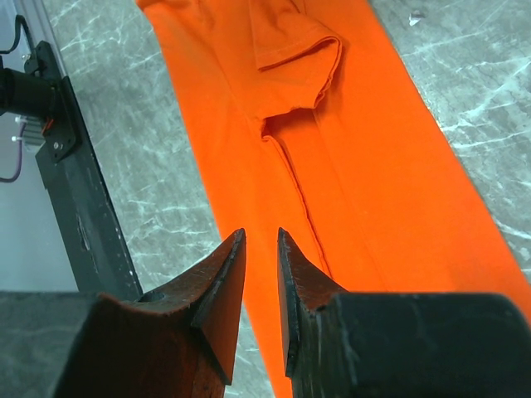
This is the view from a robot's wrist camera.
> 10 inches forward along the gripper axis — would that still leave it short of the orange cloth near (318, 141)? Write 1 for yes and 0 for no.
0
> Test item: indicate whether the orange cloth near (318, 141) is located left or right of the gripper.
right
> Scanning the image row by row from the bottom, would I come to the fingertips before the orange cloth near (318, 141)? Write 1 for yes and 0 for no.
1
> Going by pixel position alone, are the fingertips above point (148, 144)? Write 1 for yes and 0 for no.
0
